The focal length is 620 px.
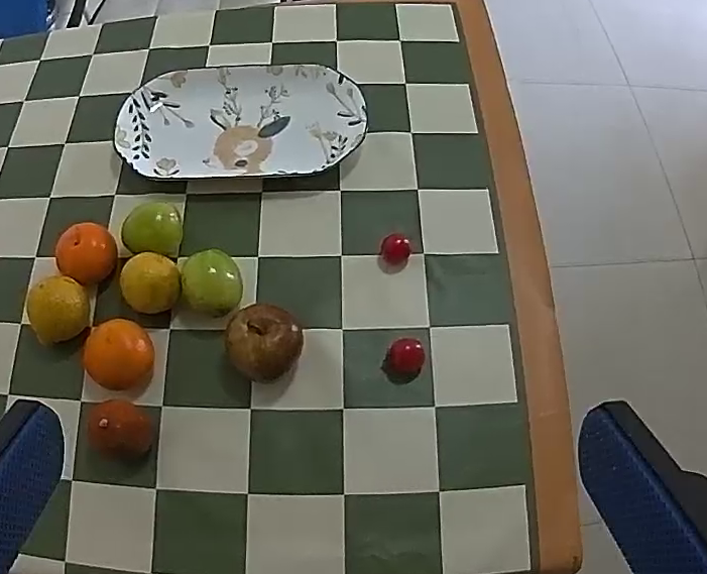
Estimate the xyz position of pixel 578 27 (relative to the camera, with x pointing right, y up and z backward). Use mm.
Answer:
(743, 822, -1797)

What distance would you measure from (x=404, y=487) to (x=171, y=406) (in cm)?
21.4

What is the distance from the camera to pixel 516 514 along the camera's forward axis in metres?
0.49

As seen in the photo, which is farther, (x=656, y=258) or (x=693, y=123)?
(x=693, y=123)

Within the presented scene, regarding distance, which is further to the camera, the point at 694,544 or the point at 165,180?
the point at 165,180

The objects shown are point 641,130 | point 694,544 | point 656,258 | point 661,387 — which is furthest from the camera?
point 641,130

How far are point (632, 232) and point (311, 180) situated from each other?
1121mm

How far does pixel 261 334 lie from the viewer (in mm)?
513

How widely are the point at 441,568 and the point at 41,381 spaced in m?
0.40

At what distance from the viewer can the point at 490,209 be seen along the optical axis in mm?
623

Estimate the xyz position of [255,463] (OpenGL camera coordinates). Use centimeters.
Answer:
(-8.2, -15.1, -51.1)

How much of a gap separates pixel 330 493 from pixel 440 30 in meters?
0.57

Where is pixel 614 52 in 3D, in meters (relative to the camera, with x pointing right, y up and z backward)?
(0.845, 0.724, -1.755)

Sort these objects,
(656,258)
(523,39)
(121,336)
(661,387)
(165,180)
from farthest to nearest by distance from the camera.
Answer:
(523,39) > (656,258) > (661,387) > (165,180) > (121,336)

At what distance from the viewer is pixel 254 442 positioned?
51.9 centimetres

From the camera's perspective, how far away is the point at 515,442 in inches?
20.54

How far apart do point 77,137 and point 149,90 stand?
4.07 inches

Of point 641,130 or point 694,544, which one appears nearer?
point 694,544

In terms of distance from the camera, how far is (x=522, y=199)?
628 millimetres

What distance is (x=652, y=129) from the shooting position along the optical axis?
5.296 ft

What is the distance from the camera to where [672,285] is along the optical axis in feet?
4.58

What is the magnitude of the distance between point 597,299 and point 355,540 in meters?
1.07

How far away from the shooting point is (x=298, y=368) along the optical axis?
54.8cm
